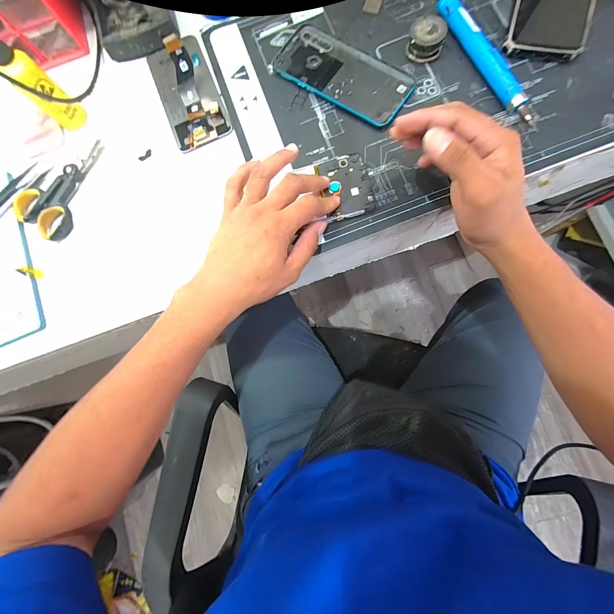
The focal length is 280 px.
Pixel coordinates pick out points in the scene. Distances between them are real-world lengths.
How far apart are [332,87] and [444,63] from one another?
13.4 centimetres

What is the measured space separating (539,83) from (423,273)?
76.9cm

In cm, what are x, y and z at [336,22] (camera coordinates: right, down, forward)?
(3.7, -35.7, 35.5)

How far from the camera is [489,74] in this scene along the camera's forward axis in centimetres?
31.8

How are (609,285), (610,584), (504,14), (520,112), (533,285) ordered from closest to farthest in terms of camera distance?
(610,584) → (533,285) → (520,112) → (504,14) → (609,285)

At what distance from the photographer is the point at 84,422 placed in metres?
0.22

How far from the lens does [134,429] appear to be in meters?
0.23

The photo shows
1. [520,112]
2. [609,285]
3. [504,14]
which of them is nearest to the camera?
[520,112]

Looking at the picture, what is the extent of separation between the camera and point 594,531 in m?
0.34

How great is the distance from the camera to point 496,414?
1.326 feet

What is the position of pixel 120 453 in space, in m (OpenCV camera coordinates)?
(-0.151, 0.119, 0.229)

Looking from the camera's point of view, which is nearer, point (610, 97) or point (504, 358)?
point (610, 97)

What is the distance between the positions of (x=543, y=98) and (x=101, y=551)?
63.03 inches

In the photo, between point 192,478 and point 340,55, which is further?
point 192,478

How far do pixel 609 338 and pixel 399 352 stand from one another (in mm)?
358

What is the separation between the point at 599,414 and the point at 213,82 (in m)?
0.55

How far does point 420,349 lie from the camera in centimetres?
58.7

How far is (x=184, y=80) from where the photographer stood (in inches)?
13.64

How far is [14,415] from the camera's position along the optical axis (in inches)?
24.53

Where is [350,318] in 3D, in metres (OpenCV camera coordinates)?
(0.163, 0.044, 1.056)

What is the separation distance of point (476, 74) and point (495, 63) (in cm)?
1.9

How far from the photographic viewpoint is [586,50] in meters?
0.31

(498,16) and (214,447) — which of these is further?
(214,447)
